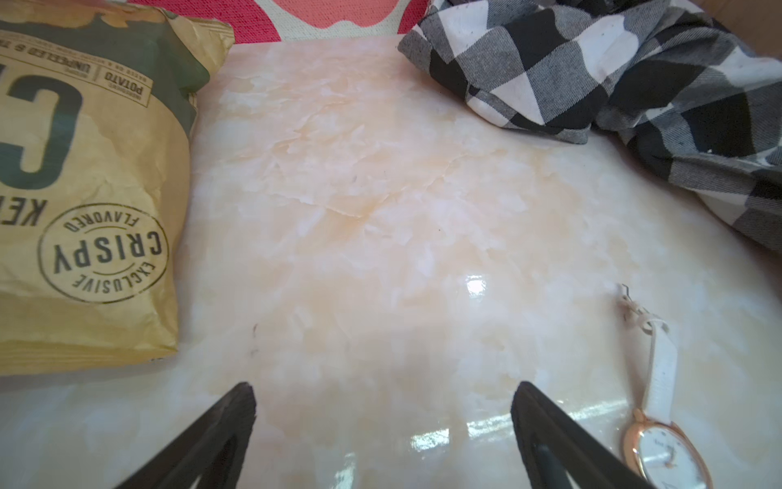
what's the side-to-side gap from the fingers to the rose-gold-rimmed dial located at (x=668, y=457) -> That's 4.9 in right.
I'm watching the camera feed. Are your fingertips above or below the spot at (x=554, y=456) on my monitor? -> The fingertips appear above the spot at (x=554, y=456) in the image.
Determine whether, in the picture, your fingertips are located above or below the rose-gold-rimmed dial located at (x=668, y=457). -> In the picture, the fingertips are above the rose-gold-rimmed dial located at (x=668, y=457).
